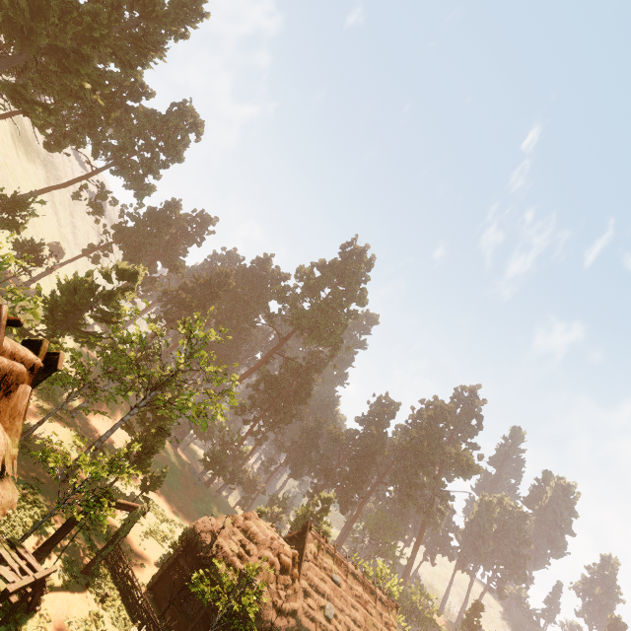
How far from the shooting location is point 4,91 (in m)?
26.9

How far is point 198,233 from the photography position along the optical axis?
59406 mm

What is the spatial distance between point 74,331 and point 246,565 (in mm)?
24013

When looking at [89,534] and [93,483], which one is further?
[93,483]

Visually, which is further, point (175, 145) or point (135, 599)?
point (175, 145)

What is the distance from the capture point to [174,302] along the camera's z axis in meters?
51.2

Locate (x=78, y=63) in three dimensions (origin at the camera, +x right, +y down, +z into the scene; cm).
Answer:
(-2043, -2171, 2719)

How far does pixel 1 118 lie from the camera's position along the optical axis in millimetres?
30203

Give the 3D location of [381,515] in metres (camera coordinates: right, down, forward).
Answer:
(12.88, 39.23, 62.00)

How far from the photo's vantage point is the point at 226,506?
53062 millimetres

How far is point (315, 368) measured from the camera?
6175 cm

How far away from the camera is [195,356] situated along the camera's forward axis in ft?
72.0

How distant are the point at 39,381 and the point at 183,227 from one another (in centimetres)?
5765

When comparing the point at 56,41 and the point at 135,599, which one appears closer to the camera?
the point at 135,599

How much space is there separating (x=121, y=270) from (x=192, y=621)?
2577cm

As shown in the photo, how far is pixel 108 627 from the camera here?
14.0 meters

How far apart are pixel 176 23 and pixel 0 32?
1494cm

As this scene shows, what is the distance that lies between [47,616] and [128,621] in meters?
4.54

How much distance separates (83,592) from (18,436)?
51.3ft

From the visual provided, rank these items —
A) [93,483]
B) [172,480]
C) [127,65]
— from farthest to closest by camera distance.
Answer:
[172,480] > [127,65] > [93,483]

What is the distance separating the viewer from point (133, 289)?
3083 centimetres

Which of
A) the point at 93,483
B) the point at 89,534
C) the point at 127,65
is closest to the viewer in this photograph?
the point at 89,534

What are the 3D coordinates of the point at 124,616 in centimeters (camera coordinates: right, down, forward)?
(-916, 1446, 1515)
